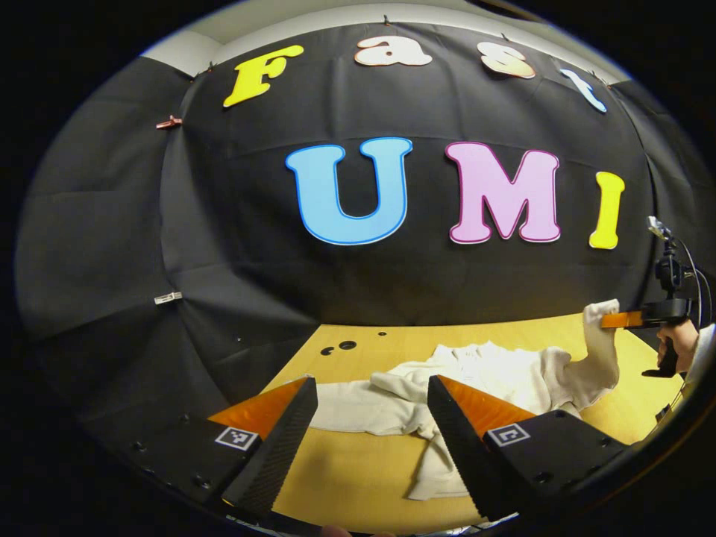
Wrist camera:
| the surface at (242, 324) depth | 73.0 centimeters |
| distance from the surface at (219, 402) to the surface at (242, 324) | 36.9 centimeters |
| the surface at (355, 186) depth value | 58.2 centimeters |
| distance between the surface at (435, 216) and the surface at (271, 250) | 48.5 centimeters |
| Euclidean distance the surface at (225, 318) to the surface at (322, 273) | 37.9 centimeters |
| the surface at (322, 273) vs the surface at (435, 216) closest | the surface at (435, 216) |
